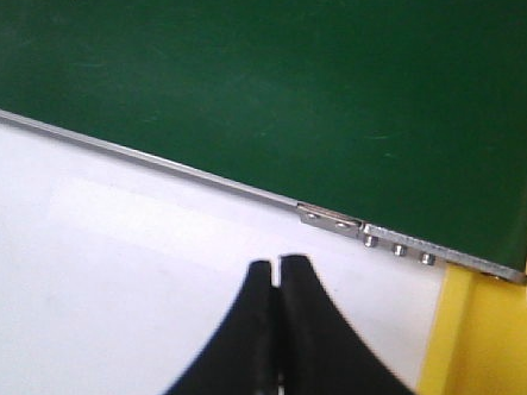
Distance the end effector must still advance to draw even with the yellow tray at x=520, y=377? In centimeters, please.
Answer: Around 15.5 centimeters forward.
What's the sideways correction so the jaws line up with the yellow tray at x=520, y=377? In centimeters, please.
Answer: It's 13.1 centimeters to the right.
